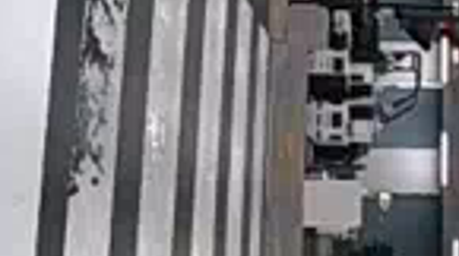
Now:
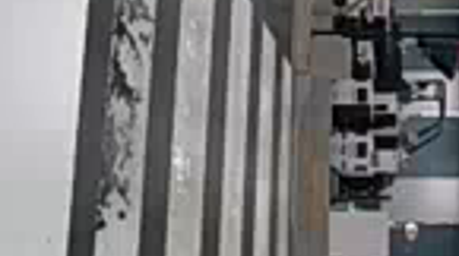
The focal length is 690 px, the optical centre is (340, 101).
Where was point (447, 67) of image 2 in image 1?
[424, 39]
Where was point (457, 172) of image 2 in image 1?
[431, 143]
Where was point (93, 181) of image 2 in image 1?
[65, 148]
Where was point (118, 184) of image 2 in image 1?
[91, 151]
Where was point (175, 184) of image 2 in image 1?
[149, 151]
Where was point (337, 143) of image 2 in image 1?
[312, 113]
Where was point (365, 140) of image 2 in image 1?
[340, 110]
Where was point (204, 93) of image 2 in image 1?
[179, 60]
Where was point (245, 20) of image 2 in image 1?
out of view
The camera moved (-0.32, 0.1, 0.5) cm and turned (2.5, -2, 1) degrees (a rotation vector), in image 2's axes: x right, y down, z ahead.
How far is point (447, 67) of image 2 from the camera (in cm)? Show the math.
Same point in image 1: (424, 39)
Lens distortion: small
Corrected for the turn = (424, 39) rotated by (-2.5, 2, -1) degrees = (447, 67)
Parallax in x = 447 − 447 = 0 px, too small to triangulate
Depth ≈ 686.0 cm
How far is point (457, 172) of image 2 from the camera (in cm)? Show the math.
Same point in image 1: (431, 143)
Lens distortion: small
Corrected for the turn = (431, 143) rotated by (-2.5, 2, -1) degrees = (457, 172)
Parallax in x = 457 − 457 = 0 px, too small to triangulate
Depth ≈ 1429.5 cm
